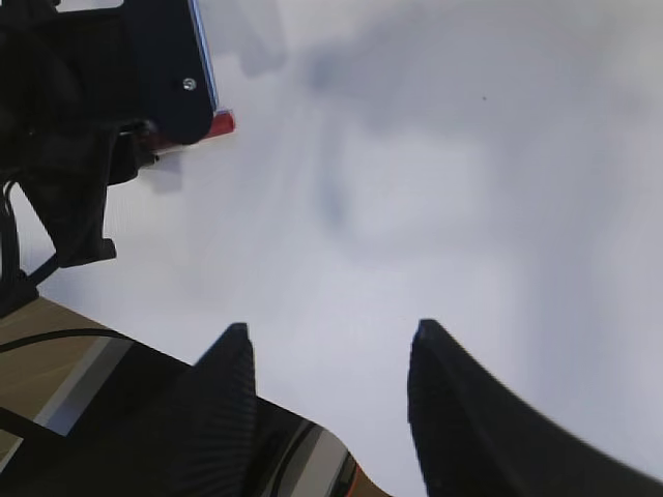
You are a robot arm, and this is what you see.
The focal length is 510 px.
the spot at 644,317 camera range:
30.6 centimeters
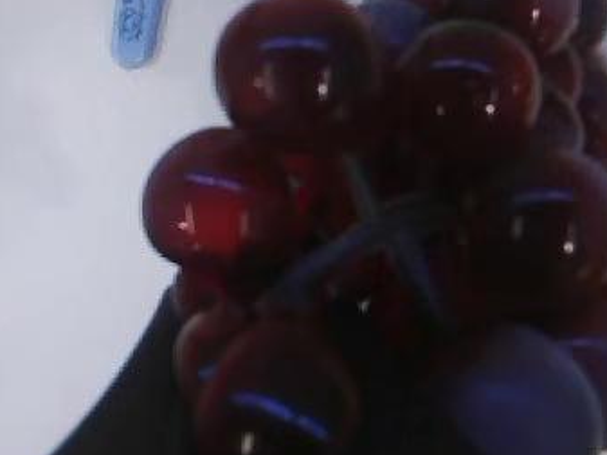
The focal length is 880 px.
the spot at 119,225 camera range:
31.9 centimeters
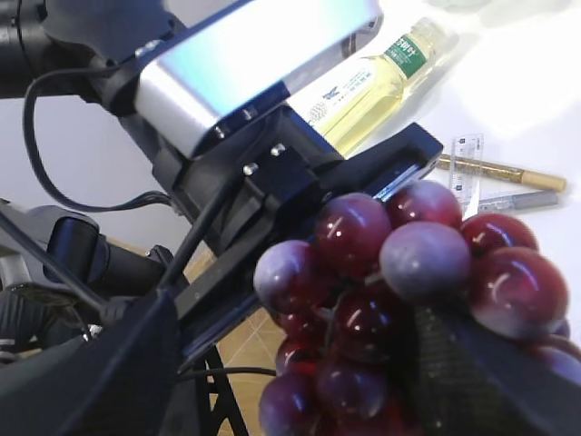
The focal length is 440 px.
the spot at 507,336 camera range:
9.0 centimeters
